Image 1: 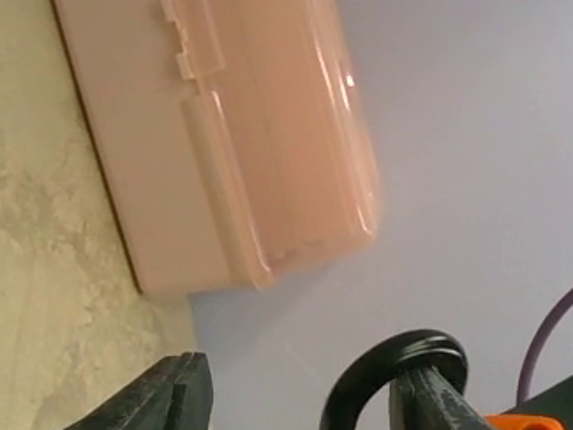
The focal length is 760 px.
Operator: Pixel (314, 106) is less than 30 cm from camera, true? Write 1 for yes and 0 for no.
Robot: 0
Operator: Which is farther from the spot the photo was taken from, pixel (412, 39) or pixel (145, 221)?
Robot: pixel (412, 39)
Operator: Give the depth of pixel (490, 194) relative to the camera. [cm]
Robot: 77.7
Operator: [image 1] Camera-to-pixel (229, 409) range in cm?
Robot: 81.0
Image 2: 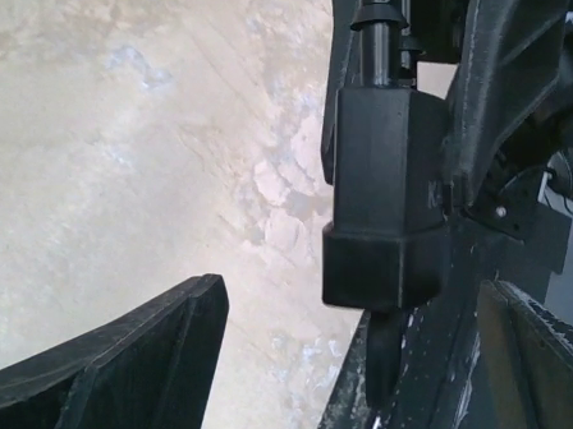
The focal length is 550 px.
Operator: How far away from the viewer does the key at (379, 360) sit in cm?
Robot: 13.1
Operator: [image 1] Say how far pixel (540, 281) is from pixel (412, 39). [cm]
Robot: 29.3
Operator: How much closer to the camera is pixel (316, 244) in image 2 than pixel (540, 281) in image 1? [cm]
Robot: 28.8
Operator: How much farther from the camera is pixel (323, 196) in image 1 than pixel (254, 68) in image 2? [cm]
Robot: 8.9
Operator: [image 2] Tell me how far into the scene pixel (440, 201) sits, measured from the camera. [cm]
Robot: 12.6
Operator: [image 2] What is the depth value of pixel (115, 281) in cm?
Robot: 42.9
